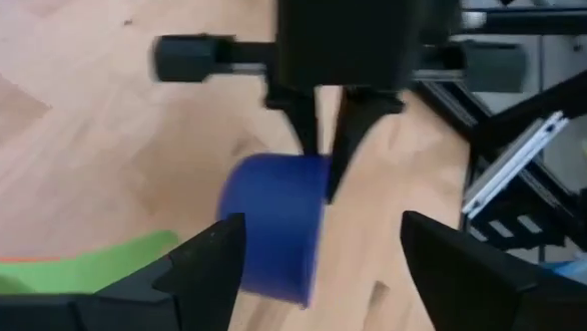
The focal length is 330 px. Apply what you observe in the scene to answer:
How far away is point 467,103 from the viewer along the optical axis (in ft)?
1.46

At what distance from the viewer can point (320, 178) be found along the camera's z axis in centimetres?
14.6

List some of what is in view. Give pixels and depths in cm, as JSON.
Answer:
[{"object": "dark blue cup", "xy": [270, 224], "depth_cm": 13.6}]

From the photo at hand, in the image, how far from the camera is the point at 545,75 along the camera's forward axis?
3.02 meters

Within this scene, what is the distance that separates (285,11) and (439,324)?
0.10 m

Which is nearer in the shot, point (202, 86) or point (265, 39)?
point (202, 86)

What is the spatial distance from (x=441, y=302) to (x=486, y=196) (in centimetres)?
36.4

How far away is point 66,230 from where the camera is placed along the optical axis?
0.622ft

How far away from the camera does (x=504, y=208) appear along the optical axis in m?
0.49

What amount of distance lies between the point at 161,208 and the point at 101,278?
0.257ft

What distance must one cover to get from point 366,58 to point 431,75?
0.07 m

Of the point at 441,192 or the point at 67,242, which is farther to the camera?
the point at 441,192

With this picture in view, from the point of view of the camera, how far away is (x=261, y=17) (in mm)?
329

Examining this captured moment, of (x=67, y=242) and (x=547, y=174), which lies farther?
(x=547, y=174)

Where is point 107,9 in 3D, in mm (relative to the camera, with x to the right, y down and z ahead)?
(-143, -120, 250)

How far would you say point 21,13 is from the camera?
0.22m

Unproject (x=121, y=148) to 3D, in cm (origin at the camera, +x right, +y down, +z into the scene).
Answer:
(-11.7, -1.1, 22.1)

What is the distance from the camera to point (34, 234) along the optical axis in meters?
0.18
